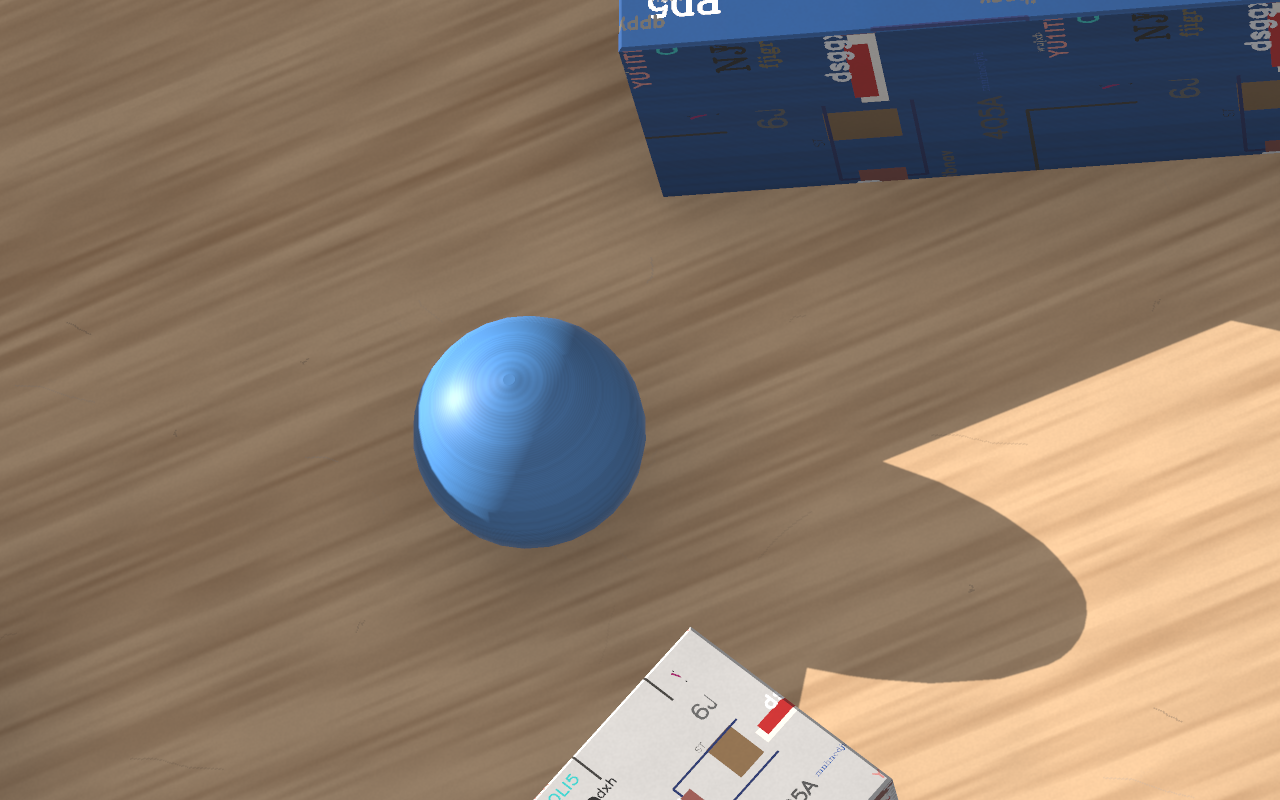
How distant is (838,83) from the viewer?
49.98 inches

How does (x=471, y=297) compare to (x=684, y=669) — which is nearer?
(x=684, y=669)

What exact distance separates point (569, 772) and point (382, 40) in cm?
26.1

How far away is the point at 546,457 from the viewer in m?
1.237

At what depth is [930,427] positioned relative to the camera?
1.281m

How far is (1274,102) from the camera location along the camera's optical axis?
127.7 cm

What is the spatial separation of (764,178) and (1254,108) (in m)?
0.125

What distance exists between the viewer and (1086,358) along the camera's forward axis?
128.3 cm

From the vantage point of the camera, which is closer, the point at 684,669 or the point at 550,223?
the point at 684,669

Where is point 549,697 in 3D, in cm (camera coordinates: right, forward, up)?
(-2.2, 126.4, -7.2)

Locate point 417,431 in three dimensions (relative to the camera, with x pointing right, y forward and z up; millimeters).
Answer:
(-54, 1256, -8)

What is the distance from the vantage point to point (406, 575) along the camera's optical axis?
1.285 metres

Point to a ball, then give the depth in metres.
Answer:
(529, 432), 1.236 metres

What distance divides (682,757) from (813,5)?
0.197 metres

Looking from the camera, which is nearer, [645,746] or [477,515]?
[645,746]

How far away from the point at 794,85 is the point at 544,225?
0.288ft

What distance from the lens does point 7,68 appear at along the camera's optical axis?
4.493ft

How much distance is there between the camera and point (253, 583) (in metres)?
1.290
